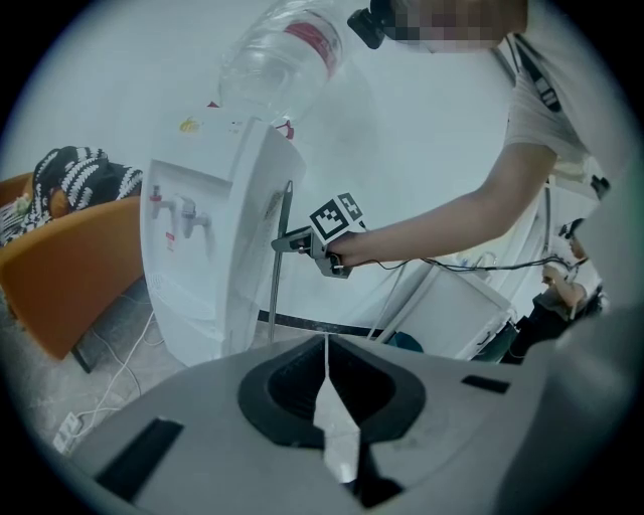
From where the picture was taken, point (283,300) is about 33.0 in away.
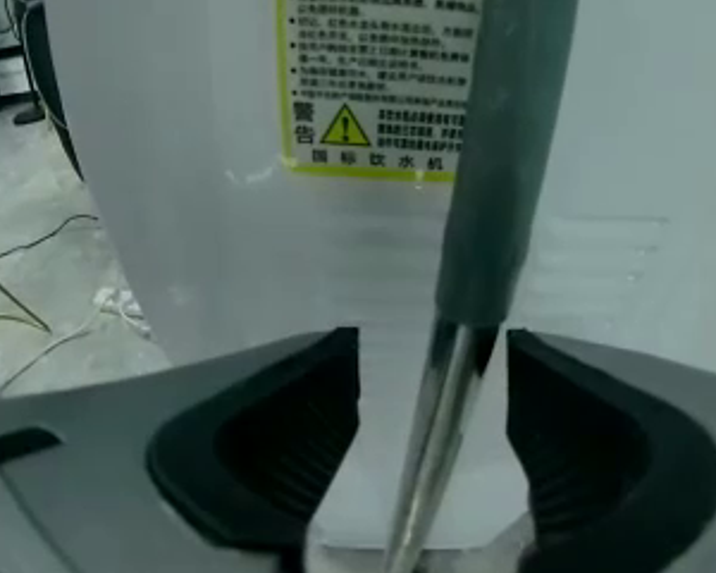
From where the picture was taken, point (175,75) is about 3.6 in away.
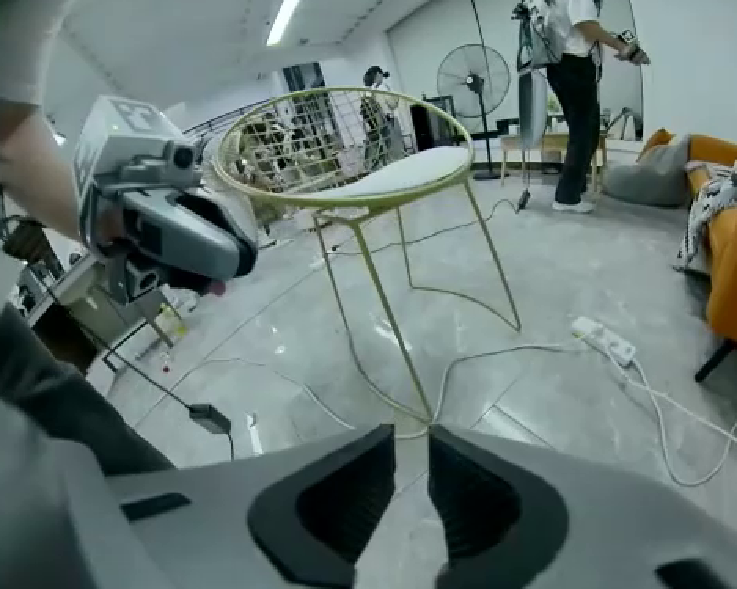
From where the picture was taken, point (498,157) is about 98.5 in away.
